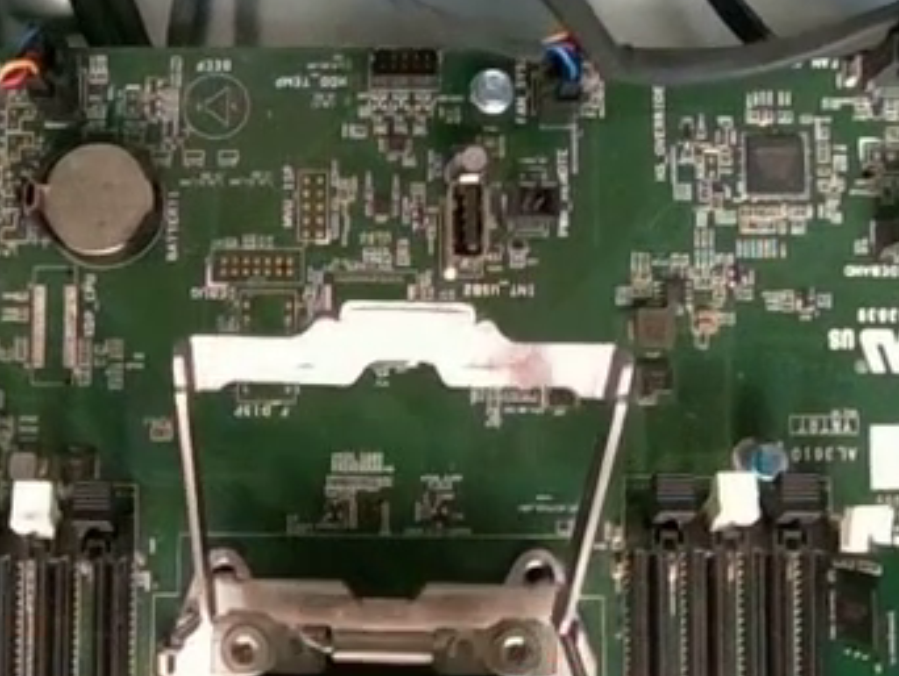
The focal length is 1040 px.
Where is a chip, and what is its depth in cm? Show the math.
Position in the image: (776, 159)
Edge pixels: (775, 132), (775, 198)
Apparent span = 198 - 132 = 66 px
Actual span ≈ 1.2 cm
Distance = focal length * actual span / apparent span = 1040 * 1.2 / 66 = 18.9 cm
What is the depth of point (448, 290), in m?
0.188
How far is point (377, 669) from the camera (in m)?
0.174
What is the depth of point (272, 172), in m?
0.190
